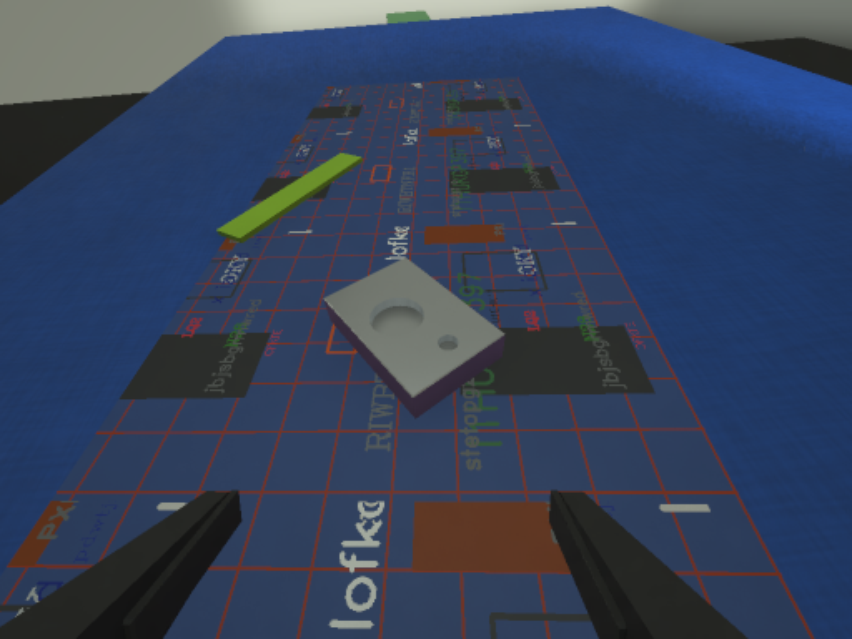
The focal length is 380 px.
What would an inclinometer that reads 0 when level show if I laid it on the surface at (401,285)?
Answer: 0 deg
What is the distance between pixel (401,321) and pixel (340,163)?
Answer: 19 cm
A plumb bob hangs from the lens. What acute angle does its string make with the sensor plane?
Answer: 46 deg
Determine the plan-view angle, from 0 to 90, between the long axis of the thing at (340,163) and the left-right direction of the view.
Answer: 60 deg
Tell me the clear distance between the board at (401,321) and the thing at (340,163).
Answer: 10 cm
